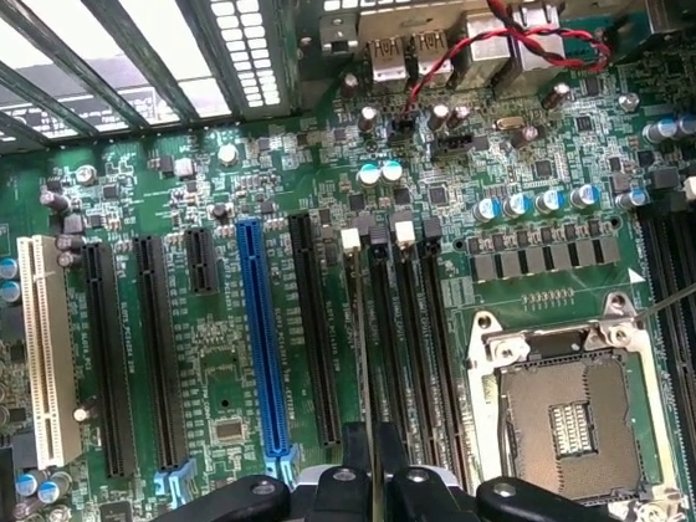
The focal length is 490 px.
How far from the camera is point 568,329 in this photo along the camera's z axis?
19.9cm

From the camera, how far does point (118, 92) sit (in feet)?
0.532

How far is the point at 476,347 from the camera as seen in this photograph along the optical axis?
0.654 feet

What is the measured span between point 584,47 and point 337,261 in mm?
138

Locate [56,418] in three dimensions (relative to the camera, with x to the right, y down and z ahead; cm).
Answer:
(-10.7, 5.8, 17.5)

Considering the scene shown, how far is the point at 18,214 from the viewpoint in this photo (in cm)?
19.3

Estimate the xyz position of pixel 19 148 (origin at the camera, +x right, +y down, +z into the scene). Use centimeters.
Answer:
(-13.3, -4.6, 19.1)

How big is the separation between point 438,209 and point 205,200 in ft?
0.314

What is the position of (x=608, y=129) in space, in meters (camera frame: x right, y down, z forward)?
(0.111, -0.056, 0.209)

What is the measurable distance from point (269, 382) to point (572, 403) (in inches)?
4.77

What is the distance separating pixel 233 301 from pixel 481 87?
0.137m

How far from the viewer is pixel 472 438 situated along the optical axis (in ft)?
0.644

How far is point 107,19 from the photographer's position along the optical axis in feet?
0.387

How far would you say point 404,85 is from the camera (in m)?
0.197

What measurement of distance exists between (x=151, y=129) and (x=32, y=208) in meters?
0.058

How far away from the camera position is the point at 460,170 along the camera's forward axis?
205 mm

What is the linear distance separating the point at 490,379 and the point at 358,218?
0.274 ft

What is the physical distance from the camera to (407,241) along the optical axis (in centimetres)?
18.2

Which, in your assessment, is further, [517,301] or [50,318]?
[517,301]
